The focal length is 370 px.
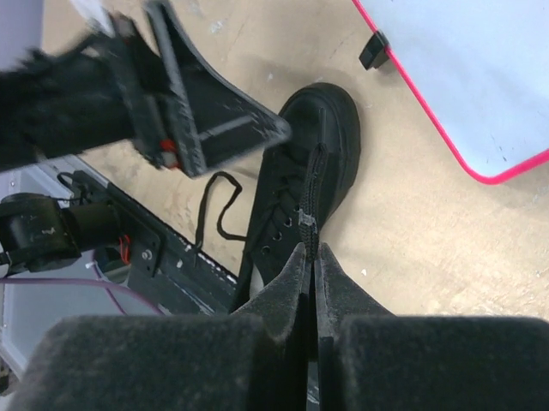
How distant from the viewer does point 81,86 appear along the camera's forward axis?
0.747 ft

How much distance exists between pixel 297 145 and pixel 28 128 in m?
0.184

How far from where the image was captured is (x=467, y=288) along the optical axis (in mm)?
293

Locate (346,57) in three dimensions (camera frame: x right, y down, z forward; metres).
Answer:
(0.063, -0.129, 0.320)

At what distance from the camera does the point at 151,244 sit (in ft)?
1.663

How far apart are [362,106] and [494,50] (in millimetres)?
148

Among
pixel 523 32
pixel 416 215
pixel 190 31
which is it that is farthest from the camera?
pixel 190 31

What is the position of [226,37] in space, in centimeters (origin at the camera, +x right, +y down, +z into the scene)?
(-4.9, -17.3, 39.2)

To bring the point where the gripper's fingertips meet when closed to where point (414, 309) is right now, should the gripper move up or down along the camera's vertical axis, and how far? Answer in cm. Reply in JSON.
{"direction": "down", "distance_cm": 7.7}

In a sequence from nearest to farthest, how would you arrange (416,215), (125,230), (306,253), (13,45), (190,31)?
(306,253)
(416,215)
(190,31)
(125,230)
(13,45)

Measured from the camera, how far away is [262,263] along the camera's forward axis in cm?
34.3

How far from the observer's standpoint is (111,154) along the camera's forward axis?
0.542 m

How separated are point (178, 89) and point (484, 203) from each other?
9.21 inches

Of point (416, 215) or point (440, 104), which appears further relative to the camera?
point (416, 215)

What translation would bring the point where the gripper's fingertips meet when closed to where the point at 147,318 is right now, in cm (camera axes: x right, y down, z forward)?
(-2.7, -0.7, -11.2)

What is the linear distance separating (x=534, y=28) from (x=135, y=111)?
8.28 inches

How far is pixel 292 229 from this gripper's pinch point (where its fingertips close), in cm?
17.8

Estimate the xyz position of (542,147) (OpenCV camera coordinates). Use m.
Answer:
(0.140, -0.031, 0.180)

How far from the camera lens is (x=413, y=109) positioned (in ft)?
0.966

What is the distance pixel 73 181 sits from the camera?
584 millimetres

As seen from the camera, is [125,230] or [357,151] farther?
[125,230]

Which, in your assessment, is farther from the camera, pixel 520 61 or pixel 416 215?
pixel 416 215

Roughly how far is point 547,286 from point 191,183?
0.376 meters

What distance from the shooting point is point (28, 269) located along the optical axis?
43.8 centimetres

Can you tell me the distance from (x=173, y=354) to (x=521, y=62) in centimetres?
19.8

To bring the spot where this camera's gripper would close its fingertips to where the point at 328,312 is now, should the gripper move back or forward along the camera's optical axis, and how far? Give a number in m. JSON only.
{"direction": "back", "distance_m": 0.070}

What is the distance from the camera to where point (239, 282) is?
395 mm
